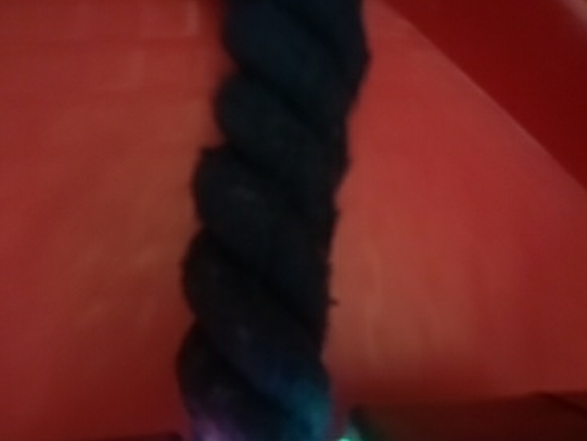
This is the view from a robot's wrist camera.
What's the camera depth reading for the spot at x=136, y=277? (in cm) 8.9
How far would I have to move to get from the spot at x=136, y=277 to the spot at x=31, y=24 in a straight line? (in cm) 5.1
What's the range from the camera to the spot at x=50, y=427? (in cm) 8.4
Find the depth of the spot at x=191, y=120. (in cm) 9.5
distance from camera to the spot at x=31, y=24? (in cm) 9.6
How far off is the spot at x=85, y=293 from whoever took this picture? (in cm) 8.9
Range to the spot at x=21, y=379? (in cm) 8.6
